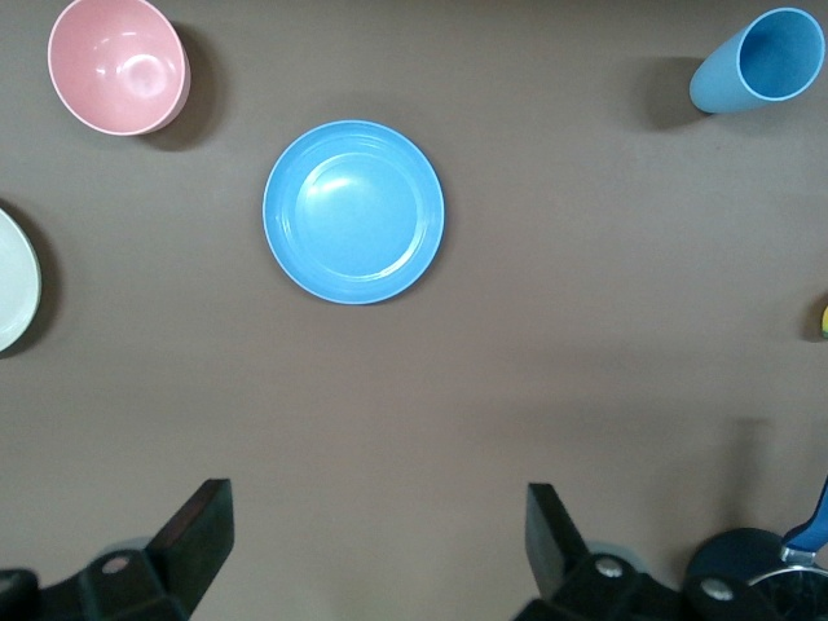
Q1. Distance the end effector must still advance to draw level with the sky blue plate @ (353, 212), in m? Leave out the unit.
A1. 0.420

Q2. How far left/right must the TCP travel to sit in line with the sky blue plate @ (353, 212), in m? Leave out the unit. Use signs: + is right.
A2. -0.057

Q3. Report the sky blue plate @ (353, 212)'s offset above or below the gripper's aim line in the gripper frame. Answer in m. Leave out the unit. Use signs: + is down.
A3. -0.125

